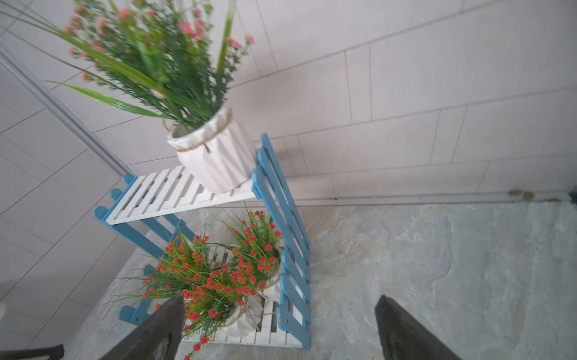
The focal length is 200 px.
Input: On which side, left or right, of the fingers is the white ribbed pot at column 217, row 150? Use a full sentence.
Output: Aligning the TCP with the white ribbed pot at column 217, row 150 requires a shift to the left.
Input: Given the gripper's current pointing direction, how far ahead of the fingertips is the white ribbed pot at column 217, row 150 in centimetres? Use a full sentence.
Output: The approach-axis offset between the TCP and the white ribbed pot at column 217, row 150 is 16.2 cm.
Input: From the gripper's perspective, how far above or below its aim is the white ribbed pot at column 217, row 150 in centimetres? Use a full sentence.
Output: Viewed through the wrist-mounted camera, the white ribbed pot at column 217, row 150 is displaced vertically from the gripper's boresight by 2.2 cm up.
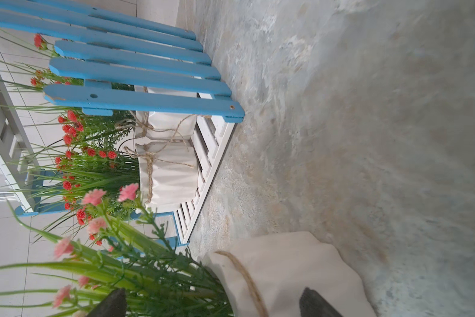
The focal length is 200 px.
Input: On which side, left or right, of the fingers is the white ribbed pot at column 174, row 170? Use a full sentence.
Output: Aligning the TCP with the white ribbed pot at column 174, row 170 requires a shift to the left.
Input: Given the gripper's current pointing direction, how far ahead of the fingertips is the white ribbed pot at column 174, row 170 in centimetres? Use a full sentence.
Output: The approach-axis offset between the TCP and the white ribbed pot at column 174, row 170 is 19.6 cm.
